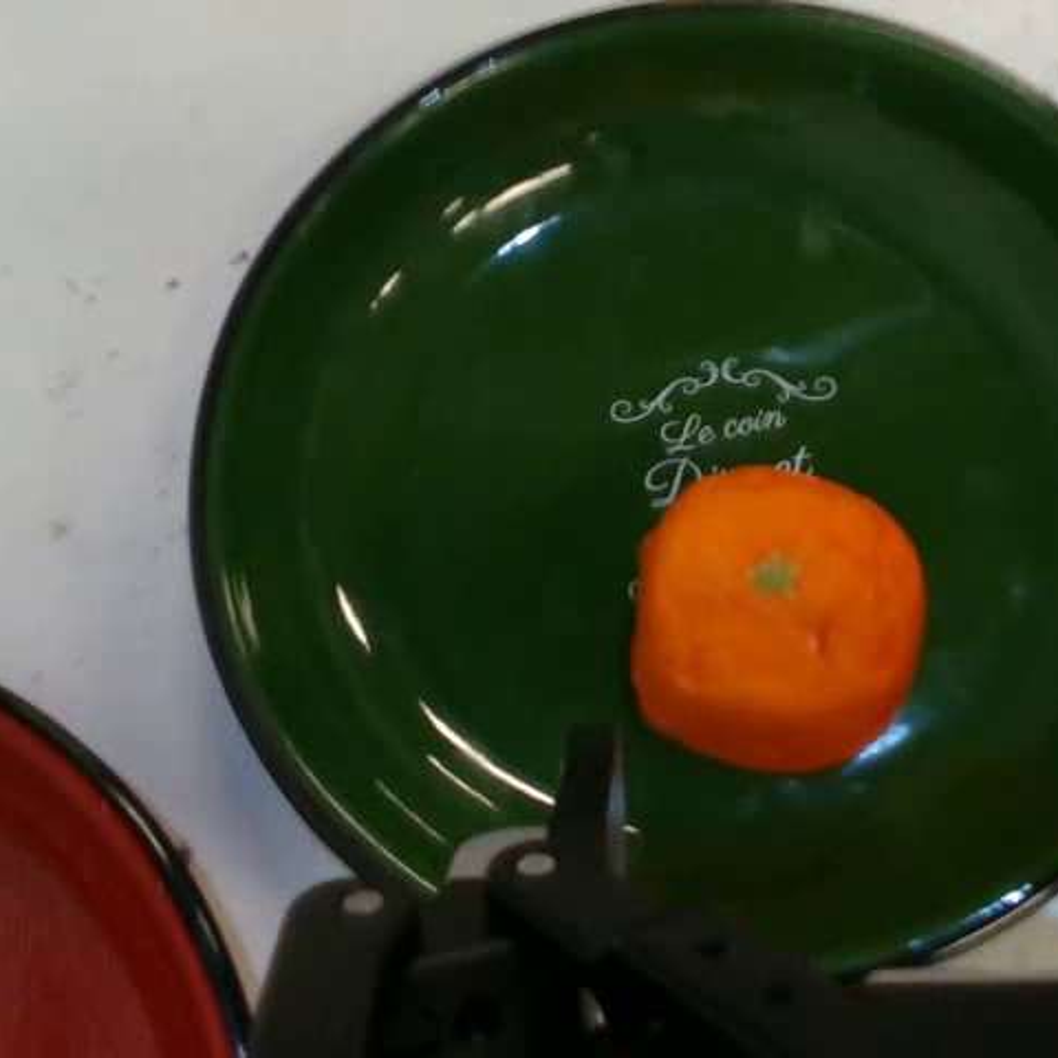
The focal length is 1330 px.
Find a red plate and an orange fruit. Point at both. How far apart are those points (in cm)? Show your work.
Red plate: at (49, 880), depth ~ 27.8 cm
Orange fruit: at (779, 618), depth ~ 25.3 cm
Offset across the image ~ 15.9 cm
Depth offset = 27.8 - 25.3 = 2.5 cm
Distance = sqrt(offset across the image**2 + depth offset**2) = sqrt(15.9**2 + 2.5**2) = 16.1 cm
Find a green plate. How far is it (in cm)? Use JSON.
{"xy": [402, 439], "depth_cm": 31.5}
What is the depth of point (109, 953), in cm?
27.5
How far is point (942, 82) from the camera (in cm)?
31.0
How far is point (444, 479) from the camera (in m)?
0.313
